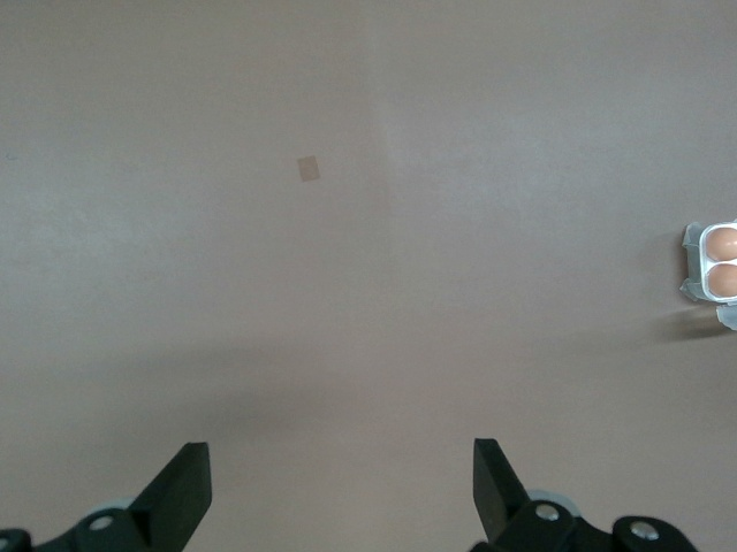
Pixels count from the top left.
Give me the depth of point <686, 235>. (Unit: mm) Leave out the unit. 577
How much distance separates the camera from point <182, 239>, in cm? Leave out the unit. 56.6
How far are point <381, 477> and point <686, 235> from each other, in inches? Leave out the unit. 20.2
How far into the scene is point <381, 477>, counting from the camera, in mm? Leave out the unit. 595
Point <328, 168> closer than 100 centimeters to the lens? yep
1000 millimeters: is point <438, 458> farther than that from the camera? nope
